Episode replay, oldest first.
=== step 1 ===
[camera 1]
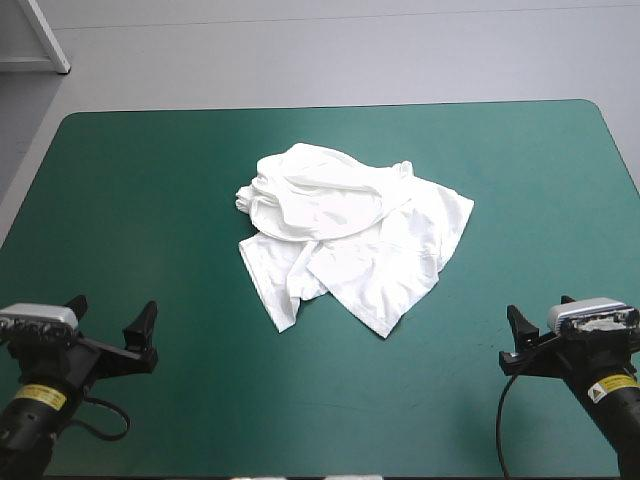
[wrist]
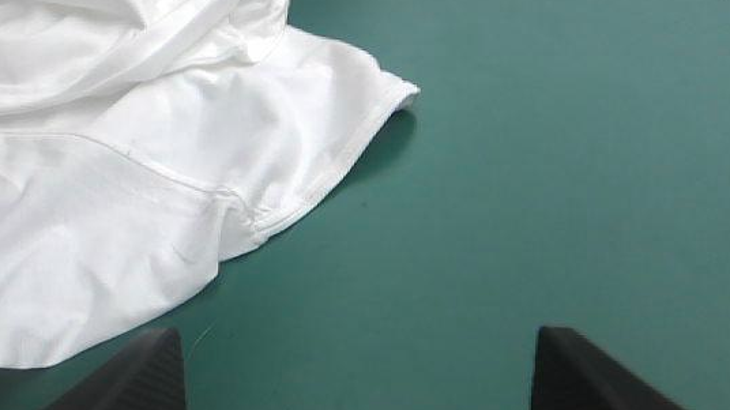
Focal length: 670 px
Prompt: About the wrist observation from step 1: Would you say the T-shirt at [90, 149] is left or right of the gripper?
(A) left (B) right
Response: (A)

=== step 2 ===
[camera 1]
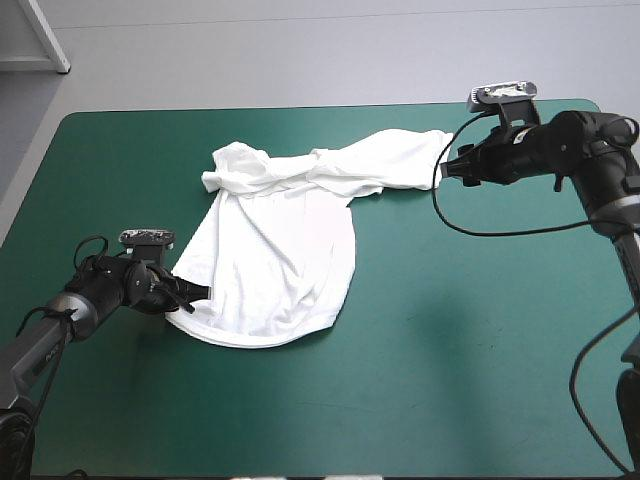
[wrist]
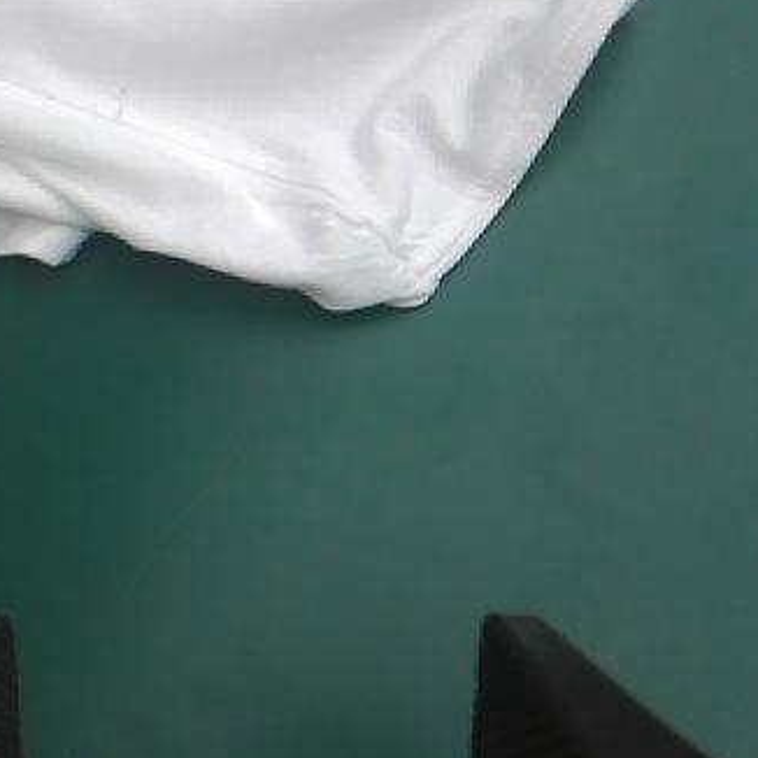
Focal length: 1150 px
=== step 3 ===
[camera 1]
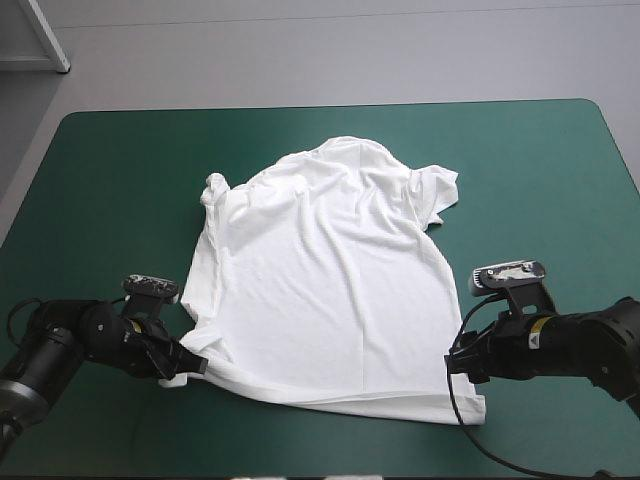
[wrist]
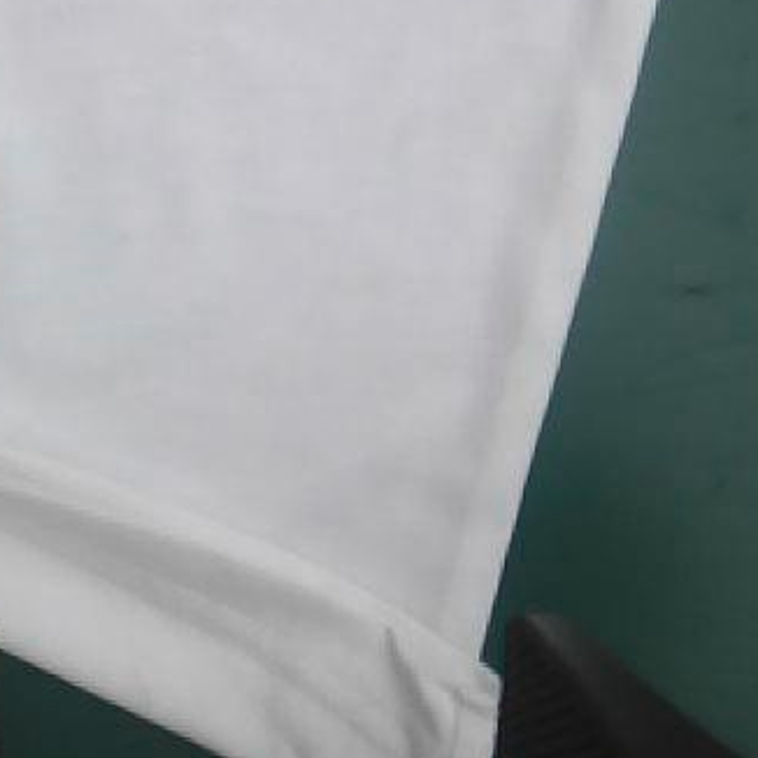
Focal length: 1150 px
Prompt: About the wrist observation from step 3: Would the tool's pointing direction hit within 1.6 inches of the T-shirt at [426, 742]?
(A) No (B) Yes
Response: (A)

